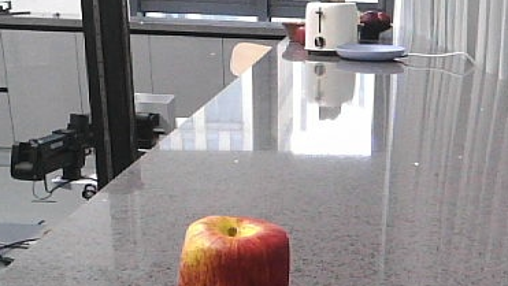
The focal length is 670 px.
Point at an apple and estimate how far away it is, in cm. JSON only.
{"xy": [236, 277], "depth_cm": 37.8}
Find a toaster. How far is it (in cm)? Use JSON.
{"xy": [332, 23], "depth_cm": 219.4}
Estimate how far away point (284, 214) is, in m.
0.645
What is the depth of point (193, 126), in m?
1.047
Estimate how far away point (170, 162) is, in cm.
82.6
